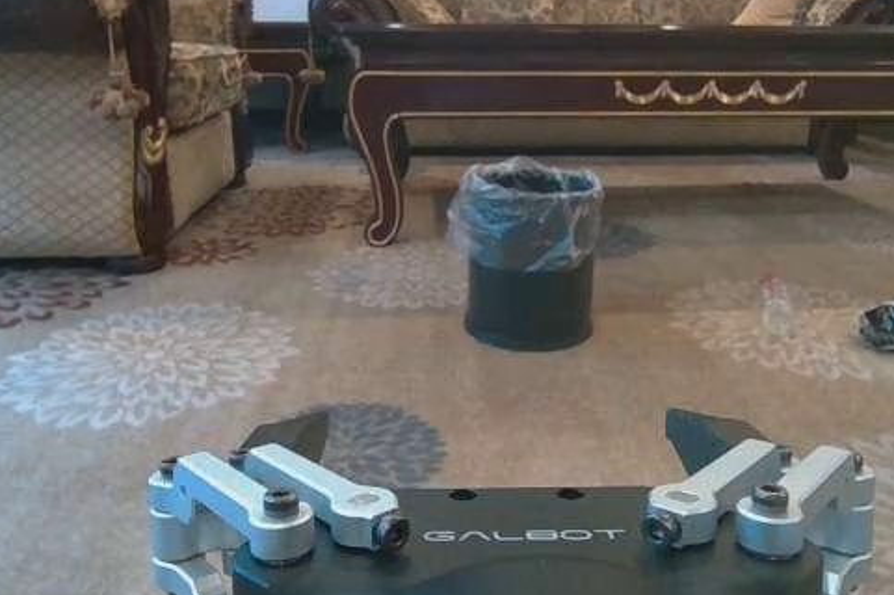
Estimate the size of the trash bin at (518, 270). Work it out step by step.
True span ~ 35.0 cm
Endpoints: (512, 349), (529, 158)
Span in pixels = sqrt((529 - 512)**2 + (349 - 158)**2) = 192 px
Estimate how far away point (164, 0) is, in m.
1.488
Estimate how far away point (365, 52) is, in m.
1.644
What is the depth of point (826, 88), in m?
1.736
